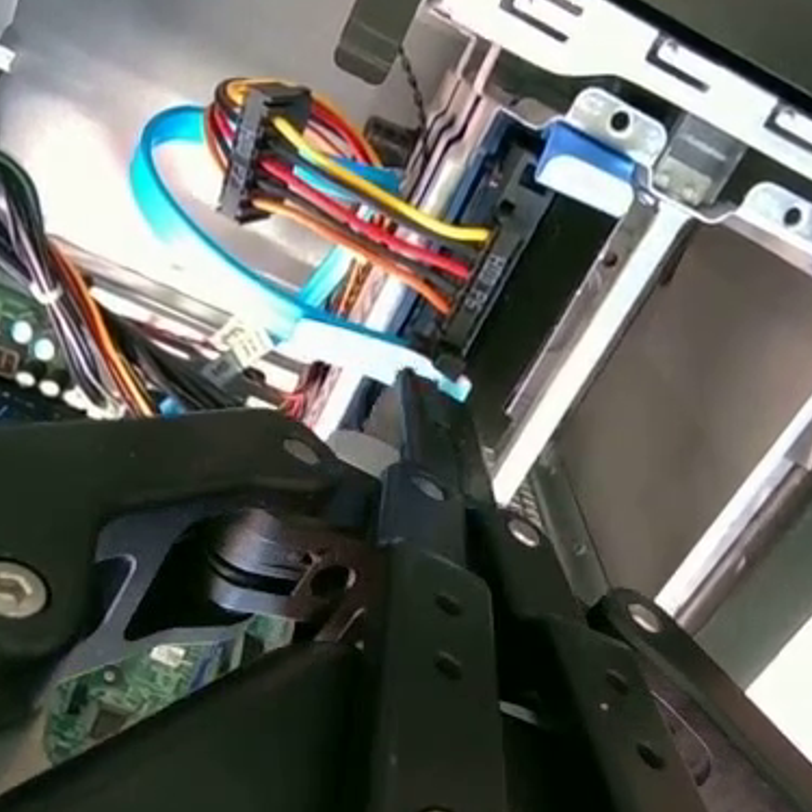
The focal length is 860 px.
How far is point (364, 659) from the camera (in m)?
0.087
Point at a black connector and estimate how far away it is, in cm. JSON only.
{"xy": [269, 102], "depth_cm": 15.0}
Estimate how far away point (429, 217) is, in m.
0.153
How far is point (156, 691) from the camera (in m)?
0.397
